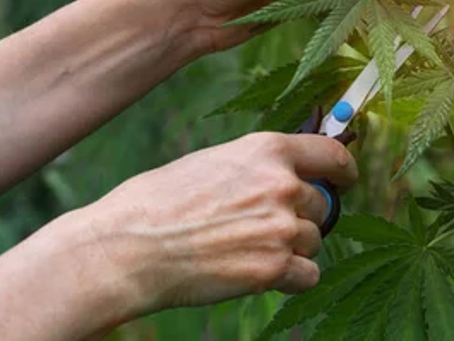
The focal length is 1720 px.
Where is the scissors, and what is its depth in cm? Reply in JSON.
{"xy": [352, 108], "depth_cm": 120.4}
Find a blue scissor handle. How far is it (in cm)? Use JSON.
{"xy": [322, 182], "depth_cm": 123.2}
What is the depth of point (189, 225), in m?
1.18
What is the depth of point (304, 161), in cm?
118.9
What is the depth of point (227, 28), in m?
1.41
